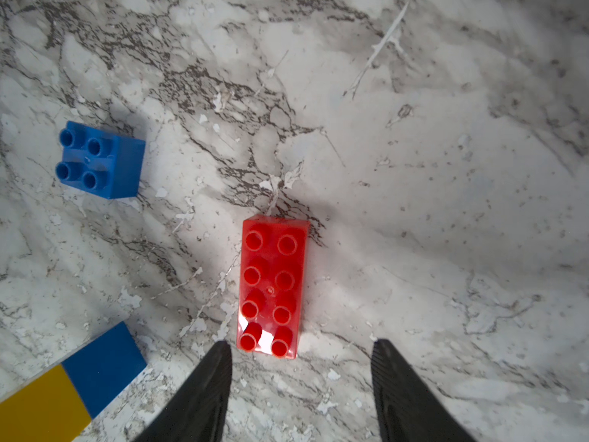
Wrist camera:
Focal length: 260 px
planar end effector move to the small dark blue brick @ (99, 160): left 10 cm, up 5 cm
the red lego brick @ (271, 284) distance (gripper tips): 4 cm
the small dark blue brick @ (99, 160) camera range: 13 cm
